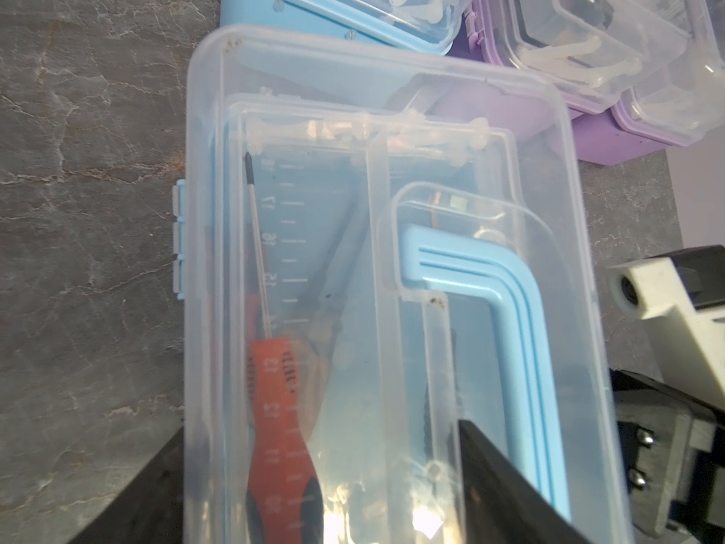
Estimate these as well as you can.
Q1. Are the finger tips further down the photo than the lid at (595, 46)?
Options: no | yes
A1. yes

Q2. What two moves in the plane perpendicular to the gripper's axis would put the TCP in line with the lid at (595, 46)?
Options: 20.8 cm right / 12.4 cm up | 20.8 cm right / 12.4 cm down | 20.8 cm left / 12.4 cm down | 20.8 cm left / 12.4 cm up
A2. 20.8 cm right / 12.4 cm up

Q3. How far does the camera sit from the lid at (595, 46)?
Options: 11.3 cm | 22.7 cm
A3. 22.7 cm

